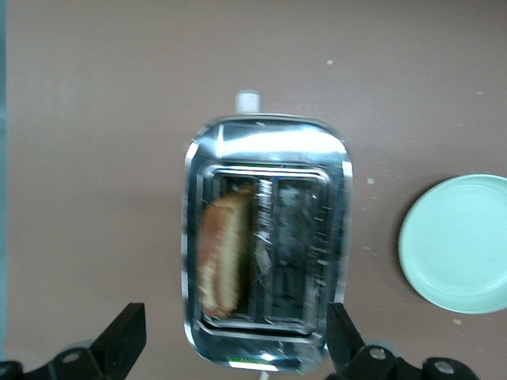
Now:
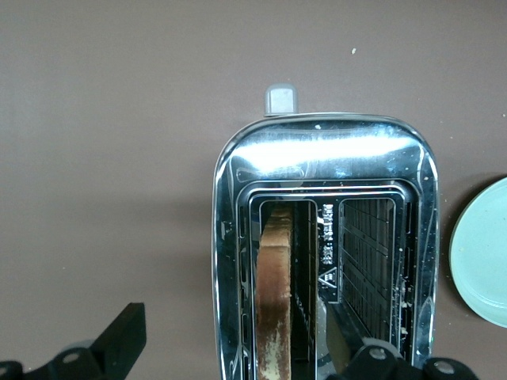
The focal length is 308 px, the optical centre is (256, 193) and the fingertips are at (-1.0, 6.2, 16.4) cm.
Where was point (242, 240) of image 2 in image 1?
[204, 202]
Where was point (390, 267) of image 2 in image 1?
[311, 232]
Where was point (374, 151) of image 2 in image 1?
[300, 144]
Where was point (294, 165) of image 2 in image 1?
[242, 150]
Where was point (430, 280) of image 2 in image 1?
[340, 244]
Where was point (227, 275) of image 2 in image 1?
[191, 227]
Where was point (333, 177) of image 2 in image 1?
[270, 161]
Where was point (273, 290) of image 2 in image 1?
[211, 232]
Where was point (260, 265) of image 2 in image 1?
[206, 216]
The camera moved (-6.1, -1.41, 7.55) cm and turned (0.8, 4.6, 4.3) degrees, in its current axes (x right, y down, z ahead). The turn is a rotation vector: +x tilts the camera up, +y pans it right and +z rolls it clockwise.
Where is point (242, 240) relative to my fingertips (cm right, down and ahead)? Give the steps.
In image 1: (204, 202)
Lens distortion: small
Corrected for the turn = (204, 202) rotated by (-0.8, -4.6, -4.3) degrees = (179, 211)
Shift in x = 179 − 242 = -63 px
Pixels from centre = 179 − 256 = -77 px
Depth = (focal length × move right − pixels from centre × move ahead) ÷ shift = (308 × (-6.1) − (-77) × 7.55) ÷ (-63) = (-1878.8 − (-581.35)) ÷ (-63) = -1297.45 ÷ (-63) = 20.6 cm
Right of the camera = (x − centre x) × depth ÷ focal length = (242 − 256) × 20.6 ÷ 308 = -0.9 cm
Down from the camera = (y − centre y) × depth ÷ focal length = (240 − 193) × 20.6 ÷ 308 = 3.1 cm
From the fingertips = (right, down, depth) − fingertips = (-0.9, 3.1, 20.6) − (-1.0, 6.2, 16.4) = (0.1, -3.1, 4.2) cm
Would closing now pinch that exact spot? no
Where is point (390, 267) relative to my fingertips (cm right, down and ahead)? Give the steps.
In image 1: (311, 232)
Lens distortion: small
Corrected for the turn = (311, 232) rotated by (-0.8, -4.6, -4.3) degrees = (289, 233)
Shift in x = 289 − 390 = -101 px
Pixels from centre = 289 − 256 = 33 px
Depth = (focal length × move right − pixels from centre × move ahead) ÷ shift = (308 × (-6.1) − 33 × 7.55) ÷ (-101) = (-1878.8 − 249.15) ÷ (-101) = -2127.95 ÷ (-101) = 21.1 cm
Right of the camera = (x − centre x) × depth ÷ focal length = (390 − 256) × 21.1 ÷ 308 = 9.2 cm
Down from the camera = (y − centre y) × depth ÷ focal length = (267 − 193) × 21.1 ÷ 308 = 5.1 cm
From the fingertips = (right, down, depth) − fingertips = (9.2, 5.1, 21.1) − (-1.0, 6.2, 16.4) = (10.2, -1.1, 4.7) cm
Would closing now pinch that exact spot? no
